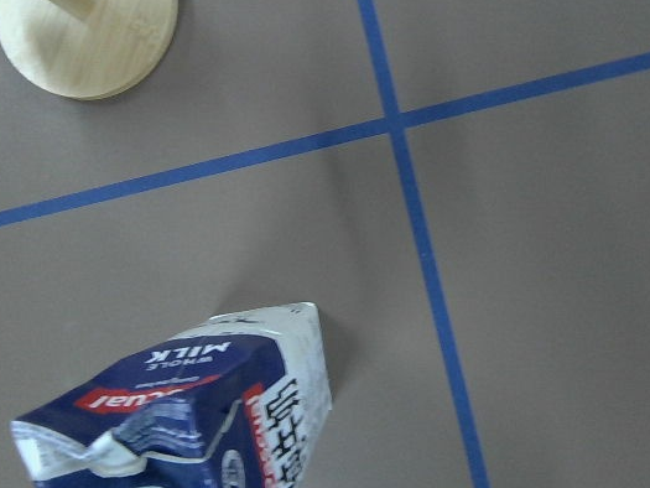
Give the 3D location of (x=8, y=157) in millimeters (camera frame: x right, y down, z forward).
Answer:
(-224, -61, 412)

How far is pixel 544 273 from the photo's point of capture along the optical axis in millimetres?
362

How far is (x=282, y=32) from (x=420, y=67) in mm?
93

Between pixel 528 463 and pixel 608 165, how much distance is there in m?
0.20

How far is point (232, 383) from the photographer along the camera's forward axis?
0.23 meters

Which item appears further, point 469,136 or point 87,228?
point 87,228

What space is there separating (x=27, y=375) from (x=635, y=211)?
425 mm

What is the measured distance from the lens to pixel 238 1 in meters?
0.39

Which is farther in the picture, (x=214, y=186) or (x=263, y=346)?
(x=214, y=186)

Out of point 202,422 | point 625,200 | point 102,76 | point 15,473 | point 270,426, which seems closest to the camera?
point 202,422

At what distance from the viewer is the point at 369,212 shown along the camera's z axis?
37.7cm

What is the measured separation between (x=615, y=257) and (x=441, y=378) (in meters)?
0.13

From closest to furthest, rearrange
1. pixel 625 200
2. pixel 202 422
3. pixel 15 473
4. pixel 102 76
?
pixel 202 422
pixel 625 200
pixel 102 76
pixel 15 473

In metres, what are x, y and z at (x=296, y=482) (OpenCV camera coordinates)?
(-0.013, 0.110, 0.266)

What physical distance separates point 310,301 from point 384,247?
0.06 m

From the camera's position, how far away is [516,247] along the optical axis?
1.194ft

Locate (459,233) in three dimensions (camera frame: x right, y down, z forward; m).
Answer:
(0.087, -0.007, 0.369)

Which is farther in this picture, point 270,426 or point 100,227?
point 100,227

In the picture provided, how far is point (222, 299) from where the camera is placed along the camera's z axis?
1.289 ft

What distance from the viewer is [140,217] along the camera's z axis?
399 mm

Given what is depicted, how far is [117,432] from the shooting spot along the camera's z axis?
7.55 inches

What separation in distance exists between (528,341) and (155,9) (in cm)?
32.4

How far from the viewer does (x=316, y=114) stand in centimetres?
38.0
